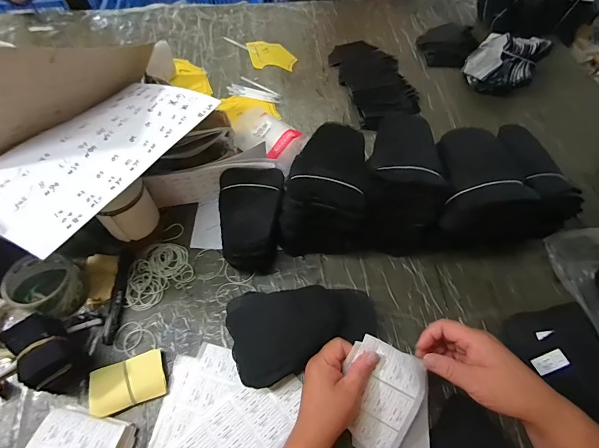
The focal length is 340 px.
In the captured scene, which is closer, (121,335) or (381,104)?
(121,335)

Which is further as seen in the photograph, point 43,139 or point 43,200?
point 43,139

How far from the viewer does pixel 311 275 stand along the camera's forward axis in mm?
563

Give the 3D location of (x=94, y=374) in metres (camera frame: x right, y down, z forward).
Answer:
(-0.272, 0.200, 0.453)

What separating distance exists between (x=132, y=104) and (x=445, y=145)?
18.62 inches

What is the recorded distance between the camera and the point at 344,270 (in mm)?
566

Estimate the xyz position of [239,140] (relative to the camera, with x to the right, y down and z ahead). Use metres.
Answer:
(-0.122, -0.171, 0.696)

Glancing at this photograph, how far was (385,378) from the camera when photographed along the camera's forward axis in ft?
1.295

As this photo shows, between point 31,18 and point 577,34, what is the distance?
1.424 meters

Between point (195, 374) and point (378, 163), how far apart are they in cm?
38.6

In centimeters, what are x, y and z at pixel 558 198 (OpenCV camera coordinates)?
(38.9, -3.9, 51.1)

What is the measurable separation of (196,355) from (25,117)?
40.2 cm

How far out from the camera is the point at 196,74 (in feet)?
2.606

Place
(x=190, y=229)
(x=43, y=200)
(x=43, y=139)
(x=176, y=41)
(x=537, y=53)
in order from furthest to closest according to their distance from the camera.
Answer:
1. (x=176, y=41)
2. (x=537, y=53)
3. (x=190, y=229)
4. (x=43, y=139)
5. (x=43, y=200)

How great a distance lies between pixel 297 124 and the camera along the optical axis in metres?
0.735

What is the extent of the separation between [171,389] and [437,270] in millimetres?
443

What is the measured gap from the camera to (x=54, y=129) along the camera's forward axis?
0.495 metres

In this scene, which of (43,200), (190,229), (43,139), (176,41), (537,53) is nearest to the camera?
(43,200)

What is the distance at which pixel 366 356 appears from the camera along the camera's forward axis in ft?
1.280

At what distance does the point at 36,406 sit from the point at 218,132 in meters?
0.458

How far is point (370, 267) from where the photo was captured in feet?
1.870

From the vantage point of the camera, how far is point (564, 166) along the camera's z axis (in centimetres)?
70.9
